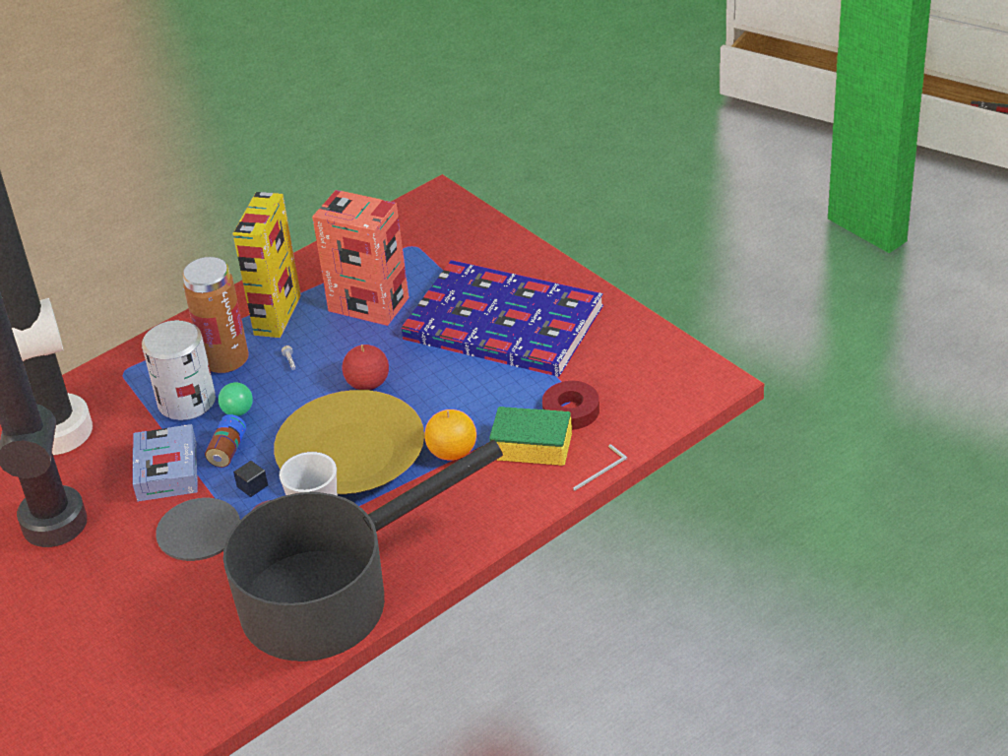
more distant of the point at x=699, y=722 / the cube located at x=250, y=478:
point at x=699, y=722
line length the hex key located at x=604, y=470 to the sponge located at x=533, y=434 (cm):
10
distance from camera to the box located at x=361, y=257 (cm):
234
